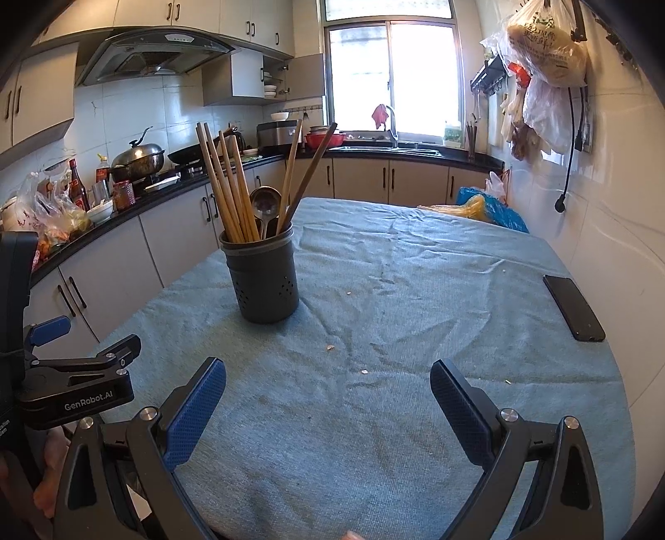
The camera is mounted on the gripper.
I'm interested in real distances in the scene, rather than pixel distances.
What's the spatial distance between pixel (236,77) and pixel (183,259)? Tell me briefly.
Roughly 130.4 centimetres in a straight line.

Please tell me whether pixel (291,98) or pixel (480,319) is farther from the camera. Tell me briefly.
Pixel (291,98), I'd say.

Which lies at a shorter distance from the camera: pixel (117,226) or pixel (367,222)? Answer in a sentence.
Pixel (367,222) is nearer.

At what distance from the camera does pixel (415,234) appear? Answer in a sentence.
The depth is 48.7 centimetres.

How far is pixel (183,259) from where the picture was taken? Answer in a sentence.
Its depth is about 103.9 centimetres.

